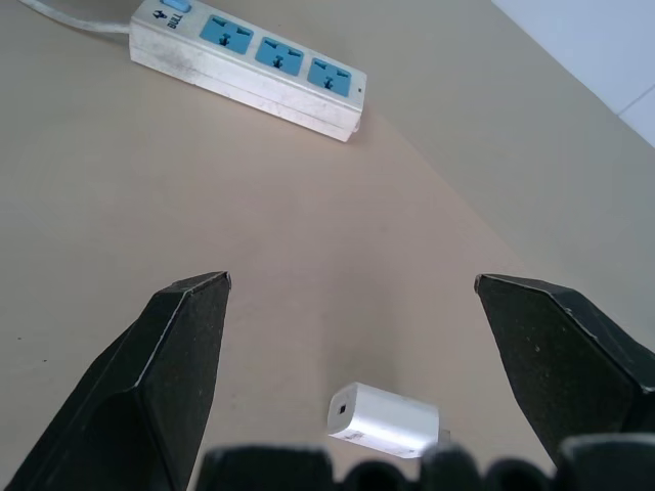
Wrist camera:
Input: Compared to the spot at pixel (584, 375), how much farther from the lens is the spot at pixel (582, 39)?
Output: 0.478 m
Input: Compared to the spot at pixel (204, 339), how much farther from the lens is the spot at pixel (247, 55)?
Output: 0.206 m
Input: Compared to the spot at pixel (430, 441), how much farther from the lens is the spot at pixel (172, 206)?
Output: 0.045 m
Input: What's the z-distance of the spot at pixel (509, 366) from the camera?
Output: 0.087 m
